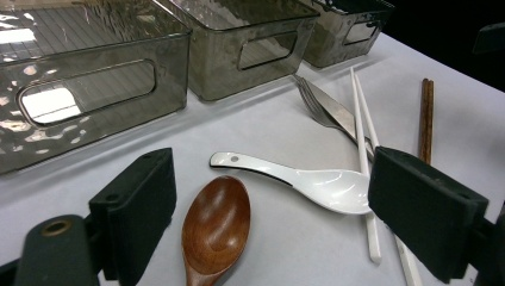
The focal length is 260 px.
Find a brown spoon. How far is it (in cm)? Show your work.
Pixel: (218, 217)
Opposite edges: (182, 231), (248, 231)
Span in the image = 248 - 182 = 66 px
Physical span: about 4.1 cm
Depth = focal length * physical span / span in the image = 260 * 4.1 / 66 = 16.2 cm
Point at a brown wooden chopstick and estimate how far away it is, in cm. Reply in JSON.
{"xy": [426, 92], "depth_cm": 37.4}
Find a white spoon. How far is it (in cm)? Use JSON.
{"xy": [335, 187], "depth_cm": 20.7}
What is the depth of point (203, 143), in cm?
22.4
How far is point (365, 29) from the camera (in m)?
0.365
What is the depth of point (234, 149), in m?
0.227
